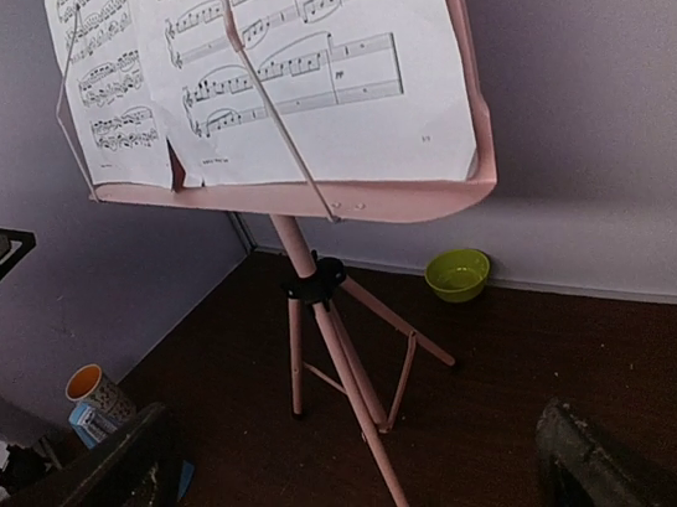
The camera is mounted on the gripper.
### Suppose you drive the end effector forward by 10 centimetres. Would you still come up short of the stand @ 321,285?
yes

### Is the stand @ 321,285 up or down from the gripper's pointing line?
down

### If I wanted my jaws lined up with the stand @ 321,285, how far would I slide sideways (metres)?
left: 0.029 metres

